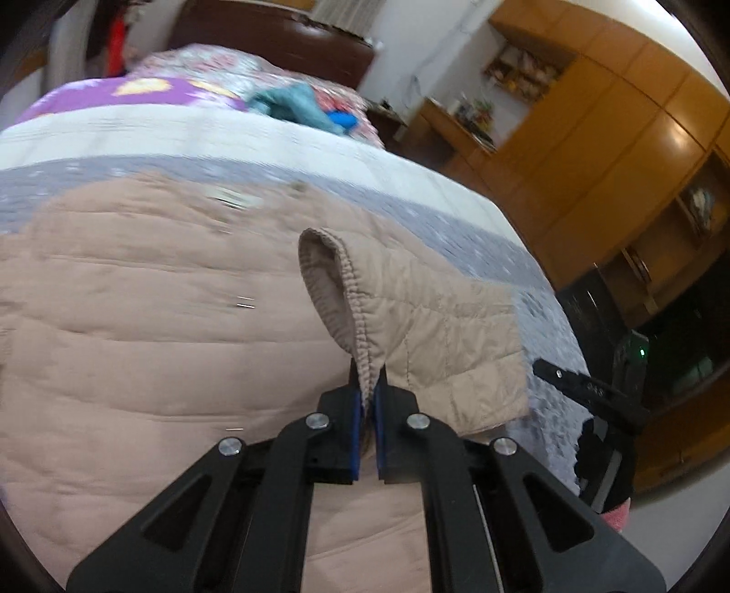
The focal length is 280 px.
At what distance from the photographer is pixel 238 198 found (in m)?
0.269

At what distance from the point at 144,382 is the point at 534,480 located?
0.197 metres

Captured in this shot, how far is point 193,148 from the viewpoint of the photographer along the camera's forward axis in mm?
283

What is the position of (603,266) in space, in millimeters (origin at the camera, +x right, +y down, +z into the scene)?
(1107, -159, 951)

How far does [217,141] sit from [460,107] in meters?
2.715

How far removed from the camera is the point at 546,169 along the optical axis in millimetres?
1330

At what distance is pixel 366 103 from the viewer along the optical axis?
199.8cm

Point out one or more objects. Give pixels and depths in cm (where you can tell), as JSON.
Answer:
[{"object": "sleeve", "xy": [437, 328]}, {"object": "beige quilted jacket", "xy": [151, 328], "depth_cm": 14.5}, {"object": "grey quilted bedspread", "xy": [492, 236], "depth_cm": 57.4}]

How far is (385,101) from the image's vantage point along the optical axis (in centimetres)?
217.8

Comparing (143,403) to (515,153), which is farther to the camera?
(515,153)

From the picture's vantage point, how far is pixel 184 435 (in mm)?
124

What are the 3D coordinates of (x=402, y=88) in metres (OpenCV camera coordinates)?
(0.337, -2.054, 2.114)

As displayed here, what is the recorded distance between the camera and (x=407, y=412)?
0.287 feet

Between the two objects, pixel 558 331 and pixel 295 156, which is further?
pixel 558 331

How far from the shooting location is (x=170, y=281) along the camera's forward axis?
0.555ft

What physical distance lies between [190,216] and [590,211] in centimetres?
170.2

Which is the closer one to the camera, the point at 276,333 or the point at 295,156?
the point at 276,333

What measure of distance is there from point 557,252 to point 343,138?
1404 mm
